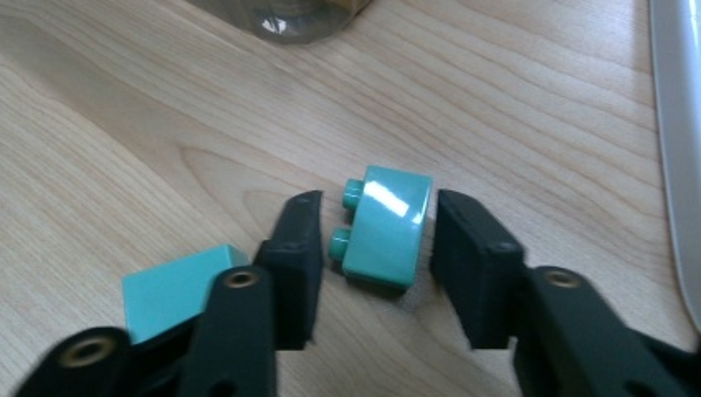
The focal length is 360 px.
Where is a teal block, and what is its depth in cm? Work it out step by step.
Pixel: (389, 225)
Edges: (367, 280), (392, 169)
Size in pixels = √((392 − 367)² + (280 − 169)²) = 114 px
Real size ≈ 3.1 cm
Depth = focal length × real size / size in pixels = 360 × 3.1 / 114 = 9.8 cm
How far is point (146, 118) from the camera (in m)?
0.135
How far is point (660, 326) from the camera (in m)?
0.099
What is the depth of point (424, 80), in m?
0.132
